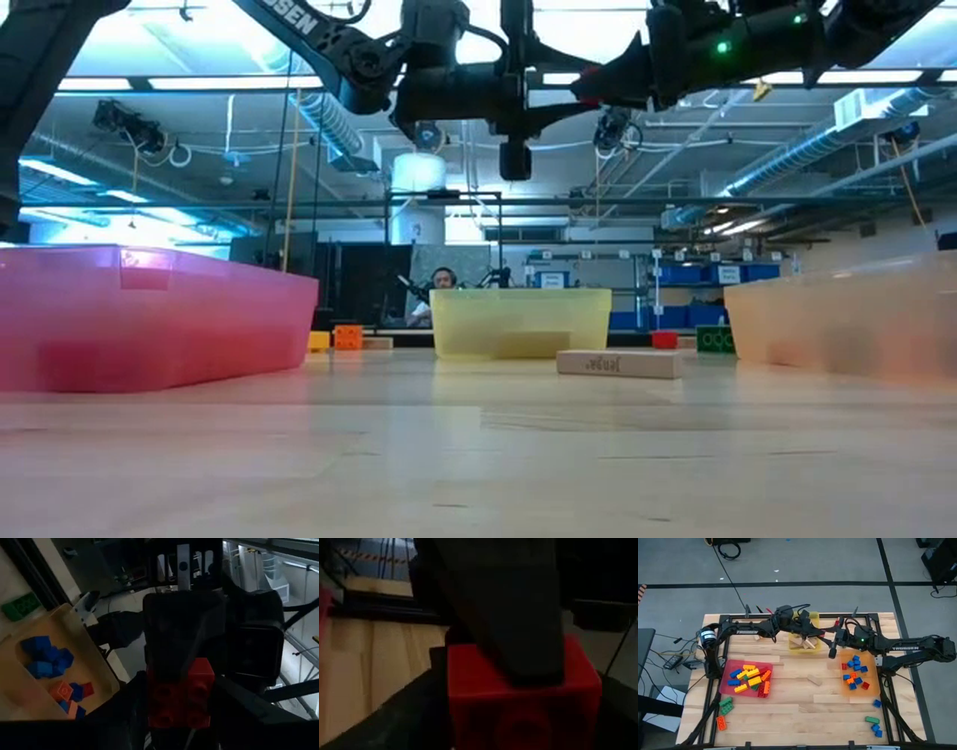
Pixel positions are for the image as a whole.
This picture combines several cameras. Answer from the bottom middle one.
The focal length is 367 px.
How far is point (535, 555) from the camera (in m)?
0.102
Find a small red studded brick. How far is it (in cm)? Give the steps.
Location: (522, 712)
Edges: (453, 720), (597, 707)
Span in pixels = √((597 − 453)² + (720 − 707)²) = 145 px
Actual span ≈ 3.2 cm
Distance = focal length × actual span / span in pixels = 367 × 3.2 / 145 = 8.1 cm
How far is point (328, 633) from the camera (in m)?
0.570
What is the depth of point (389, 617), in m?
0.655
